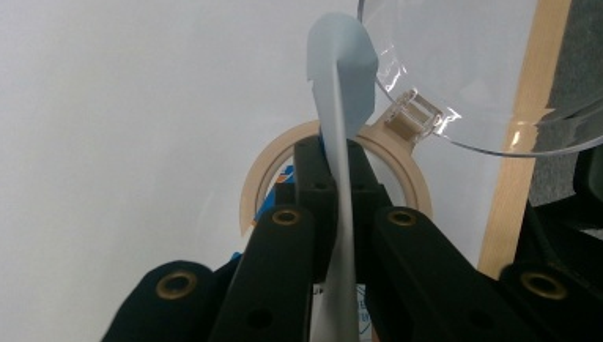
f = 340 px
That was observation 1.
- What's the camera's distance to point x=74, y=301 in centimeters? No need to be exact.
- 22 centimetres.
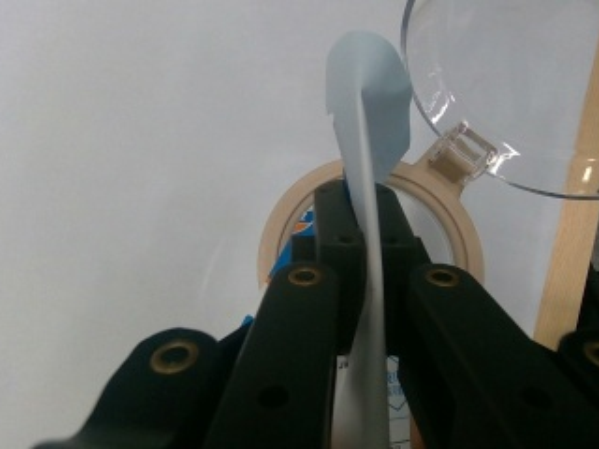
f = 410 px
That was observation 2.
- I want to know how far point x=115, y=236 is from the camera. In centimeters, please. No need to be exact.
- 24 centimetres.
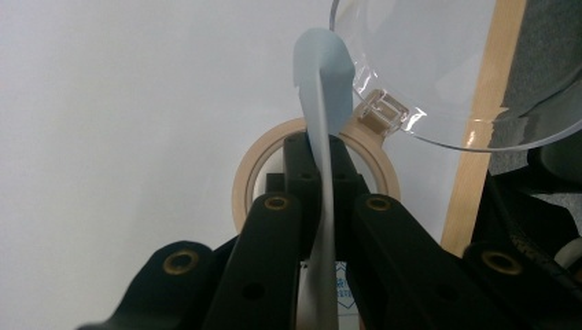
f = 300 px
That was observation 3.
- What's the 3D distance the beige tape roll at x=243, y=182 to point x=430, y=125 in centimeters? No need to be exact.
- 8 centimetres.
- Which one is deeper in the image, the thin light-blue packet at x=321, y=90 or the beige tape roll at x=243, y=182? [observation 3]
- The beige tape roll.
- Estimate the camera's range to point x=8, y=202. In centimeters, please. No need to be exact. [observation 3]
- 22 centimetres.
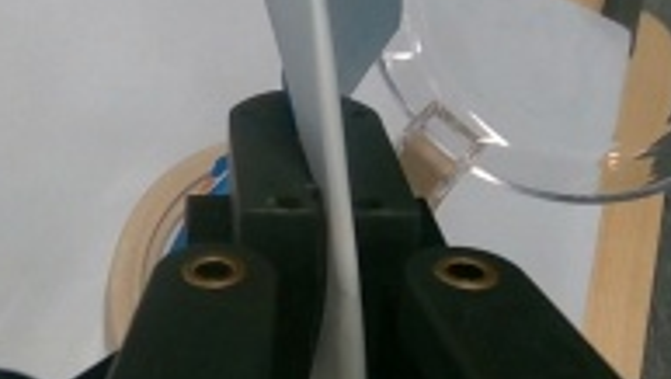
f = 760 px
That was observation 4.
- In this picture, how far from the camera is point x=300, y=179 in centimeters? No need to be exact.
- 9 centimetres.
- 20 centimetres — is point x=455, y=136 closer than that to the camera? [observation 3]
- Yes.
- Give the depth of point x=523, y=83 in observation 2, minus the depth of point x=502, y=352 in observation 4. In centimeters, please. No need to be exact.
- 19 centimetres.
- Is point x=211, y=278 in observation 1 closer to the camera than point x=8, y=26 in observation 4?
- Yes.
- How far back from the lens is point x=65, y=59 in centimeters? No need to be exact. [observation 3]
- 23 centimetres.
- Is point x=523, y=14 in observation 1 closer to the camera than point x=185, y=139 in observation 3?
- No.
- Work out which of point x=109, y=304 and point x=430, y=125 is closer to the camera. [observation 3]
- Point x=430, y=125.
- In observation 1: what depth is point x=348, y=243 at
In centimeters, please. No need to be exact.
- 8 centimetres.
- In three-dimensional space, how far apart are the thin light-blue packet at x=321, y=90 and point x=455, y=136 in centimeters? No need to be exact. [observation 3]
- 6 centimetres.
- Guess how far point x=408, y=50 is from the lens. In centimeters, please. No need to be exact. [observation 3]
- 25 centimetres.
